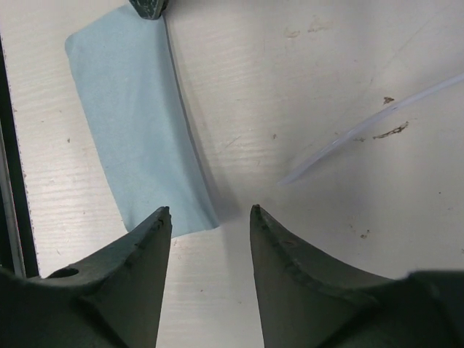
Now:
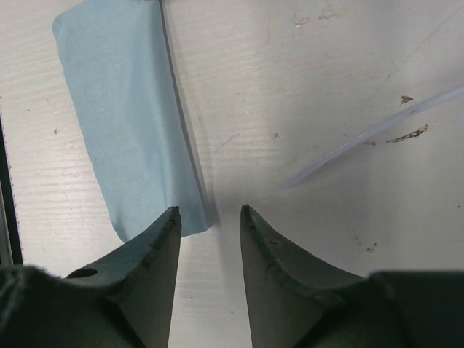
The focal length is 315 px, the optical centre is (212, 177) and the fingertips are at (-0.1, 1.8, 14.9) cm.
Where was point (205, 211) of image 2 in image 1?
[214, 210]
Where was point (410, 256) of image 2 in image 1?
[400, 240]
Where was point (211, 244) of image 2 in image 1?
[219, 241]
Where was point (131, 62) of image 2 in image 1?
[139, 76]
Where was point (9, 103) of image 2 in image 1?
[24, 116]
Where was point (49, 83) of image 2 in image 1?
[62, 96]
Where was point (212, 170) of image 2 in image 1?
[217, 170]
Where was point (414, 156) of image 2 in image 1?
[398, 150]
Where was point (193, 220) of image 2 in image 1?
[201, 218]
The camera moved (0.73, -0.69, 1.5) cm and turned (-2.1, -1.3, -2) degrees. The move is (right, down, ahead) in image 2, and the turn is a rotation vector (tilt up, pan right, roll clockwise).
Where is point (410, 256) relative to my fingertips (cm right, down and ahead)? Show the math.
Same point in image 1: (400, 240)
Lens distortion: small
With the camera's turn undone = (400, 240) rotated by (2.1, 1.3, 2) degrees = (406, 236)
Shift in y = 236 - 256 = -20 px
Pixels from centre = 236 - 177 = 59 px
Depth = (focal length · move down - pixels from centre · move ahead) / shift = (315 · (-0.69) - 59 · 1.5) / (-20) = (-217.35 - 88.5) / (-20) = -305.85 / (-20) = 15.3 cm
Right of the camera = (x - centre x) · depth / focal length = (410 - 212) · 15.3 / 315 = 9.6 cm
Down from the camera = (y - centre y) · depth / focal length = (256 - 177) · 15.3 / 315 = 3.8 cm
From the fingertips = (right, down, depth) - fingertips = (9.6, 3.8, 15.3) - (-0.1, 1.8, 14.9) = (9.7, 2.0, 0.4) cm
Would the fingertips close on that exact spot? no
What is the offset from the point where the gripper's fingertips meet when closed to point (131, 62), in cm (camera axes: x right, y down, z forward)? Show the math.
Same point in image 1: (139, 76)
Lens distortion: small
With the camera's turn undone = (139, 76) rotated by (2.1, 1.3, 2) degrees = (149, 61)
Shift in x = 149 - 131 = 18 px
Pixels from centre = 149 - 212 = -63 px
Depth = (focal length · move right - pixels from centre · move ahead) / shift = (315 · 0.73 - (-63) · 1.5) / 18 = (229.95 - (-94.5)) / 18 = 324.45 / 18 = 18.0 cm
Right of the camera = (x - centre x) · depth / focal length = (131 - 212) · 18.0 / 315 = -4.6 cm
Down from the camera = (y - centre y) · depth / focal length = (62 - 177) · 18.0 / 315 = -6.6 cm
From the fingertips = (right, down, depth) - fingertips = (-4.6, -6.6, 18.0) - (-0.1, 1.8, 14.9) = (-4.5, -8.4, 3.1) cm
Would the fingertips close on that exact spot? no
